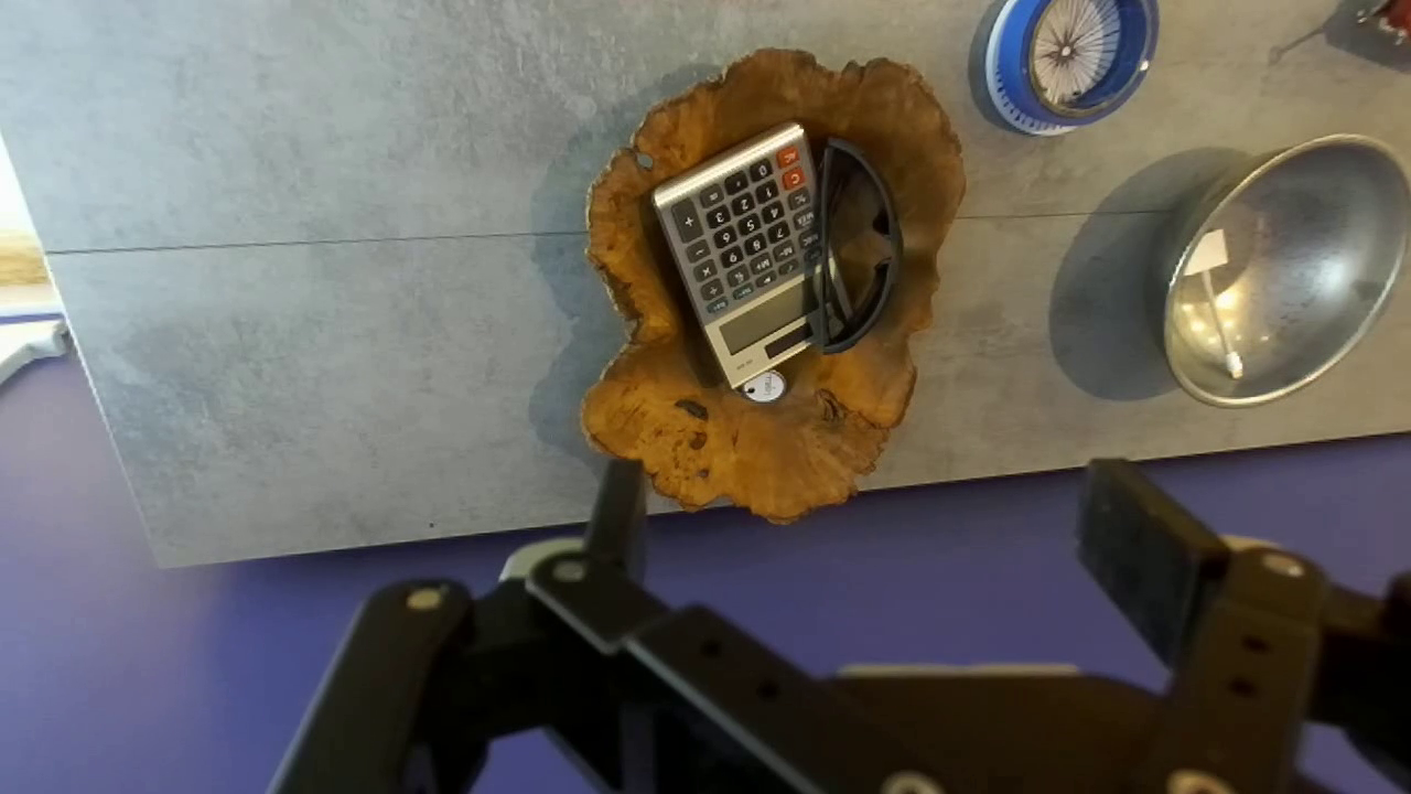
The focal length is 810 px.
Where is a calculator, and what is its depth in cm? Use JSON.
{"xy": [736, 207], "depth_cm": 48.7}
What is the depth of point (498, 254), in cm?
50.7
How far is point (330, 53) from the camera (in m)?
0.438
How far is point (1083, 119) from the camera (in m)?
0.511
